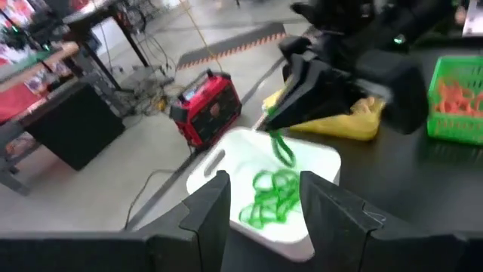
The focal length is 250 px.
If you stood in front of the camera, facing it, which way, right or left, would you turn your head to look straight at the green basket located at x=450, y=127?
left
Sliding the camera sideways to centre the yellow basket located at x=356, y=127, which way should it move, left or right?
right
